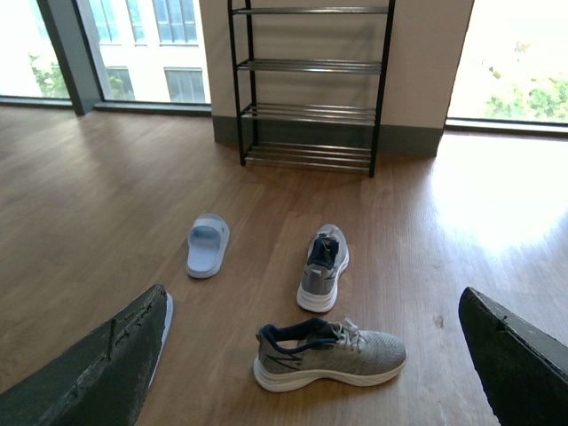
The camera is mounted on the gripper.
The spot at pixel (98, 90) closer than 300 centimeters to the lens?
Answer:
yes
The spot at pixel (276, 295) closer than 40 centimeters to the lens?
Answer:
no
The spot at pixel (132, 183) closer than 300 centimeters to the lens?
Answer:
yes
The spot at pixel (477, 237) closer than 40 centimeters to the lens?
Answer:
no
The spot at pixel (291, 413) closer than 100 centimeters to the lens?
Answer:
yes
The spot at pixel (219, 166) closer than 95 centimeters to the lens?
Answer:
no
